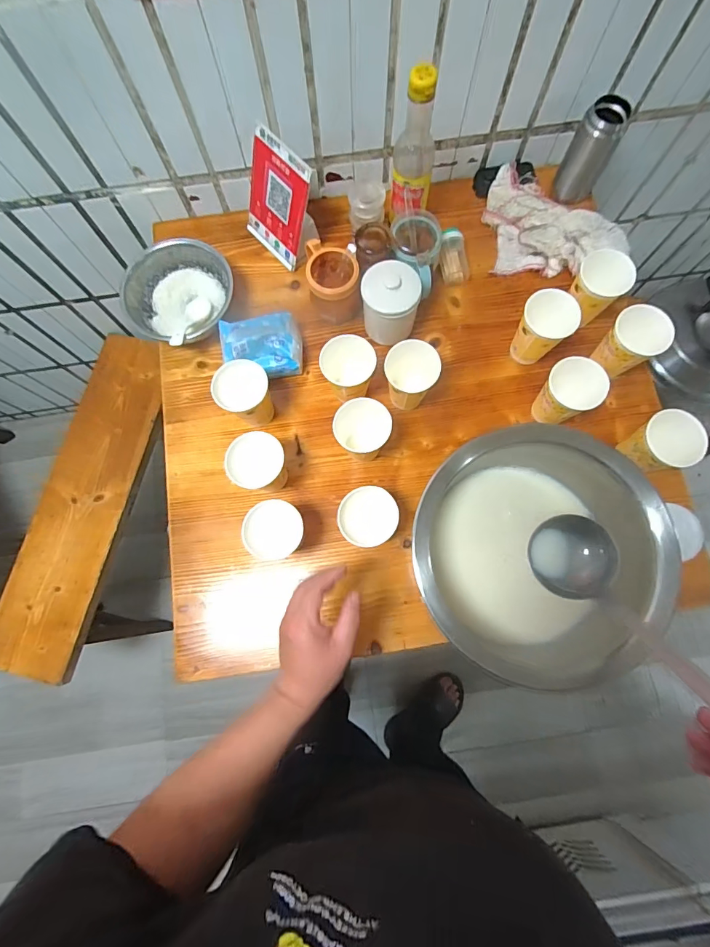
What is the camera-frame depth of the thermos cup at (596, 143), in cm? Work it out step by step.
Edge pixels: (617, 95), (561, 203)
True size parallel to the image plane ≈ 20.0 cm
Size in the image = √((617 − 561)² + (203 − 95)²) = 122 px
Focal length ≈ 430 px
Depth = focal length × true size / size in the image = 430 × 20.0 / 122 = 70.5 cm
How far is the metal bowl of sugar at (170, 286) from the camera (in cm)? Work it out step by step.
Edge pixels: (120, 291), (233, 291)
True size parallel to the image plane ≈ 18.9 cm
Size in the image = 233 − 120 = 113 px
Depth = focal length × true size / size in the image = 430 × 18.9 / 113 = 71.9 cm
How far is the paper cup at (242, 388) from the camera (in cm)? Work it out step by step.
Edge pixels: (250, 360), (250, 424)
True size parallel to the image plane ≈ 9.6 cm
Size in the image = 424 − 360 = 64 px
Depth = focal length × true size / size in the image = 430 × 9.6 / 64 = 64.5 cm
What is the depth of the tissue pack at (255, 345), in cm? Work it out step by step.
Edge pixels: (220, 344), (302, 344)
True size parallel to the image plane ≈ 13.2 cm
Size in the image = 302 − 220 = 82 px
Depth = focal length × true size / size in the image = 430 × 13.2 / 82 = 69.2 cm
